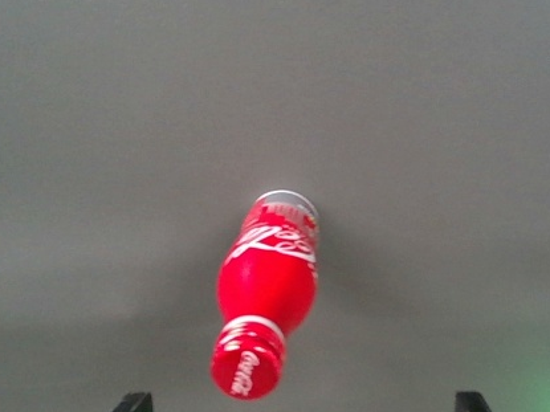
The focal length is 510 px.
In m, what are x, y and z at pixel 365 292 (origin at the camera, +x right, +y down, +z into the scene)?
(0.070, 0.067, 0.389)

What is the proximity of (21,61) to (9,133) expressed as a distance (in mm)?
50

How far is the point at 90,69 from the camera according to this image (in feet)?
1.167

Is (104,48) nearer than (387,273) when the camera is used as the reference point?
Yes

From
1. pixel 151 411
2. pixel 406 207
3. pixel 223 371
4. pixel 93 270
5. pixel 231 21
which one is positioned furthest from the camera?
pixel 93 270

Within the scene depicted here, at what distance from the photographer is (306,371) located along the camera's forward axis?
0.412 meters

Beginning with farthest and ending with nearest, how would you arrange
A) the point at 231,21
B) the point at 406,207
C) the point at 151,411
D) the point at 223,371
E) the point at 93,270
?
the point at 93,270
the point at 406,207
the point at 231,21
the point at 223,371
the point at 151,411

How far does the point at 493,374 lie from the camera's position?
1.320 ft

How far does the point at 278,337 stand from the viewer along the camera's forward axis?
0.218m

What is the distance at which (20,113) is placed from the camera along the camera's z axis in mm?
367

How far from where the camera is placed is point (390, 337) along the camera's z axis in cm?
39.8

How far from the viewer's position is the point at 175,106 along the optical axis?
0.358 m

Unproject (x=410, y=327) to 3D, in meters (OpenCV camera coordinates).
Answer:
(0.108, 0.097, 0.395)

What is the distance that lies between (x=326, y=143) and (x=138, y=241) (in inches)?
6.16

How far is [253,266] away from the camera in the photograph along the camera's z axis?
0.257 m

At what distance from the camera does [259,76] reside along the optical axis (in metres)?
0.349

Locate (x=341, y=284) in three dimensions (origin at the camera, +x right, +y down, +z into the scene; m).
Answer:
(0.051, 0.060, 0.388)

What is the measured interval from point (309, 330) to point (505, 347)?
0.530 feet

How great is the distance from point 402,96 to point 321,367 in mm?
223

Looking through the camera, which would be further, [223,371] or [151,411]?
[223,371]

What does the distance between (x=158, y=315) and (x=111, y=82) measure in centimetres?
17.6

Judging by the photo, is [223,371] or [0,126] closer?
[223,371]

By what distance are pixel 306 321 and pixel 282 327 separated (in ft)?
0.558
